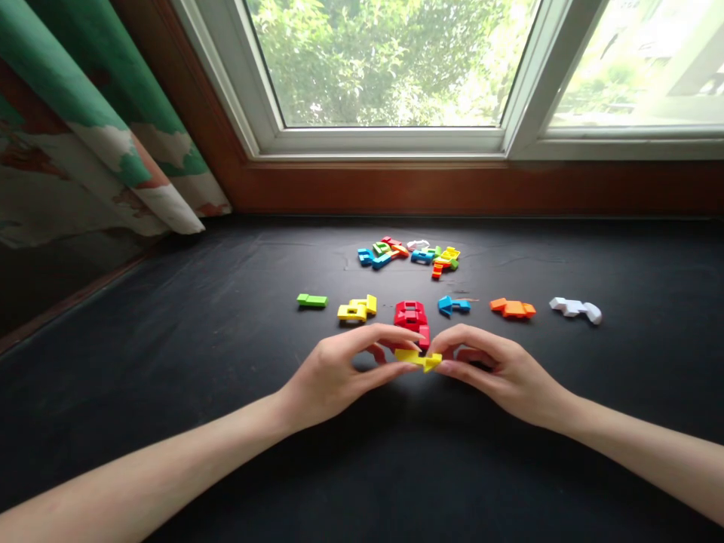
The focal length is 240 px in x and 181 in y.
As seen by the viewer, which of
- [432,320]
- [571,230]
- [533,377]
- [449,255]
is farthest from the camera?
[571,230]

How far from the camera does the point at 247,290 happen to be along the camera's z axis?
1.230ft

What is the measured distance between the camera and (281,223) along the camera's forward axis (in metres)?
0.575

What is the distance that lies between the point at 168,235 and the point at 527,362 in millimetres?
655

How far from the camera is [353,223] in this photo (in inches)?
22.09

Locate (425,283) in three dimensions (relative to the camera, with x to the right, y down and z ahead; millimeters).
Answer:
(101, 24, 361)

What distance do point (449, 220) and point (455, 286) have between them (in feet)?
0.907

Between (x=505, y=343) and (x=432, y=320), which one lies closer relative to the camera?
(x=505, y=343)

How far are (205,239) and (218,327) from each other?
0.301 m

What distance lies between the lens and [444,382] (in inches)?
8.93

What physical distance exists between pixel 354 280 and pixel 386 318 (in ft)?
0.325

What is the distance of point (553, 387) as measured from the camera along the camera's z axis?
171 millimetres

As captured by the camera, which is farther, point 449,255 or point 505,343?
point 449,255

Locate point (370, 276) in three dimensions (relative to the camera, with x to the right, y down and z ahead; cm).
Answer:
(1.6, 1.0, 38.2)

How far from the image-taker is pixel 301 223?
57.0 cm

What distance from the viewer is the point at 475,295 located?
32.9 cm

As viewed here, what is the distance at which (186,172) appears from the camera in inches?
18.76

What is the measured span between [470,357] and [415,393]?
2.89 inches

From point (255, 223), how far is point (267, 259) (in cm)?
21.0

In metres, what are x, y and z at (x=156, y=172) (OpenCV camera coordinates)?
(-0.314, -0.205, 0.400)

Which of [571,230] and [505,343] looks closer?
[505,343]

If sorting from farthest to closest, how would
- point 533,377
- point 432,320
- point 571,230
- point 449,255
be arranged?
point 571,230 > point 449,255 > point 432,320 > point 533,377

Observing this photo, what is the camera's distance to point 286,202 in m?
0.574
